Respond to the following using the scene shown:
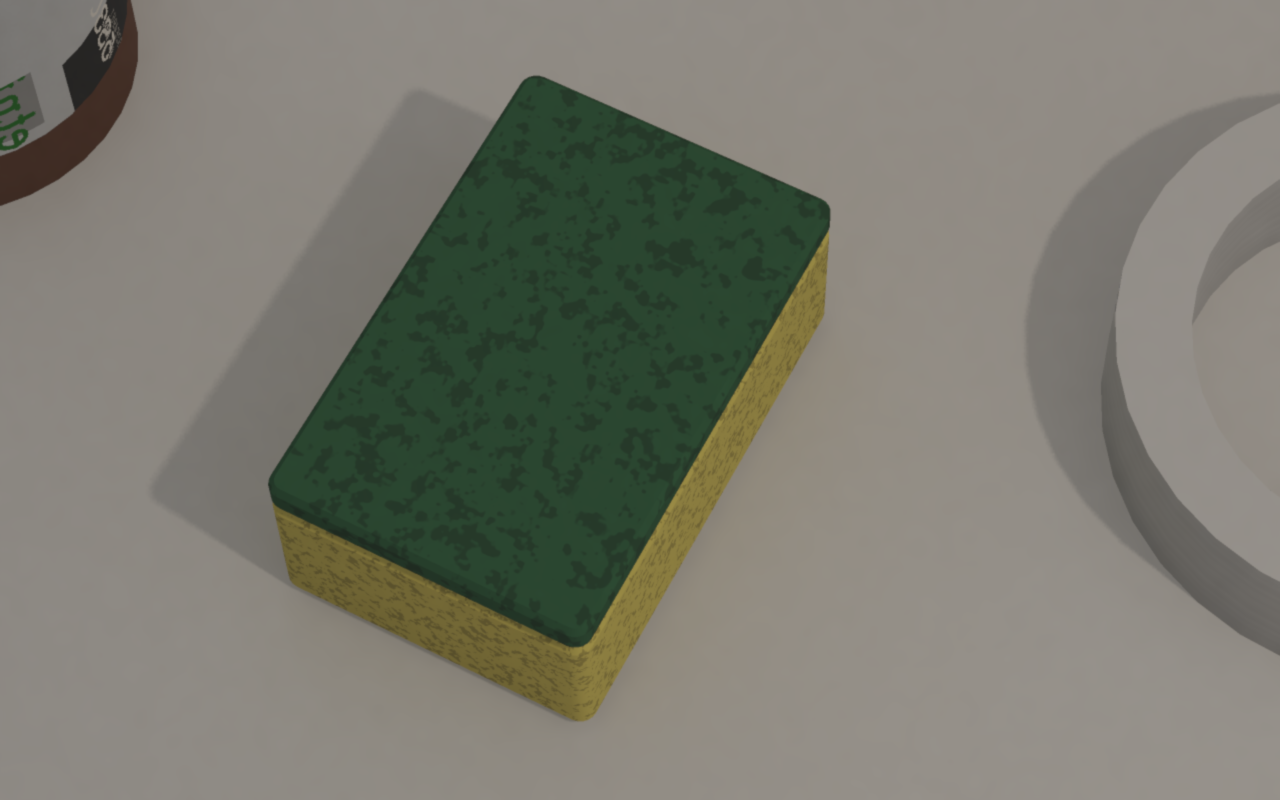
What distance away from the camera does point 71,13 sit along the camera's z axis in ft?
2.008

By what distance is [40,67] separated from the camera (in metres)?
0.614

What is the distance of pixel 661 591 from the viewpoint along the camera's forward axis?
599 millimetres

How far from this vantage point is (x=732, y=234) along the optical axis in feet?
1.950

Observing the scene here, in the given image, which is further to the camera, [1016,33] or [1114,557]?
[1016,33]

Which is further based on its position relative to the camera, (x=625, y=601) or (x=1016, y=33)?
(x=1016, y=33)

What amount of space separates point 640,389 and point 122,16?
4.87 inches

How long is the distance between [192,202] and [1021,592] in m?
0.159

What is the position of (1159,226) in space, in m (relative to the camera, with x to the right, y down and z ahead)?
(0.086, -0.029, 0.608)

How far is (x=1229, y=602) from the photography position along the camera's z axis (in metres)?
0.594

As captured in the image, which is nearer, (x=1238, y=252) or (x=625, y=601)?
(x=625, y=601)

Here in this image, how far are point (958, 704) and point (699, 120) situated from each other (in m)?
0.118

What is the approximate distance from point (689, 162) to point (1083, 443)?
0.268 feet

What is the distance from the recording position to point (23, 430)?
62.0 centimetres

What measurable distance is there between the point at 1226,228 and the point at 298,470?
0.158 meters

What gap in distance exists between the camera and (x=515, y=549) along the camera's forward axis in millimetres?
569

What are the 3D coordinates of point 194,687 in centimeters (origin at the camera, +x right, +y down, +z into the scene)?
(-7.2, 4.7, 59.8)

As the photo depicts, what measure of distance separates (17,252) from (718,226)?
0.127 m

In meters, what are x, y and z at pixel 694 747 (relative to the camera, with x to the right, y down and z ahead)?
(0.009, 0.056, 0.592)

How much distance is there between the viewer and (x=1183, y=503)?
1.916 feet

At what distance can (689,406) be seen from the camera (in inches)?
22.83
